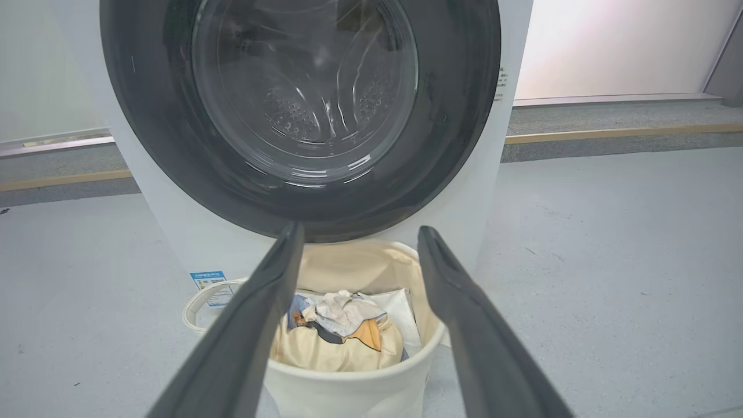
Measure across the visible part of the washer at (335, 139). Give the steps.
True size ≈ 60.4 cm
Edges: (115, 139), (504, 139)
Size in the image = 504 - 115 = 389 px
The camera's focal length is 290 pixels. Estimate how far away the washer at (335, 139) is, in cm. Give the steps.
Distance from the camera = focal length * true size / size in the image = 290 * 60.4 / 389 = 45.0 cm
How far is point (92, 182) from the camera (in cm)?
120.3
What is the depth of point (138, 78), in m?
0.343
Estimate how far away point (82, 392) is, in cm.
52.7
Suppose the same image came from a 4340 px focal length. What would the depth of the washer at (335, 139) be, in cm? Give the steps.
Distance from the camera = focal length * true size / size in the image = 4340 * 60.4 / 389 = 673.9 cm
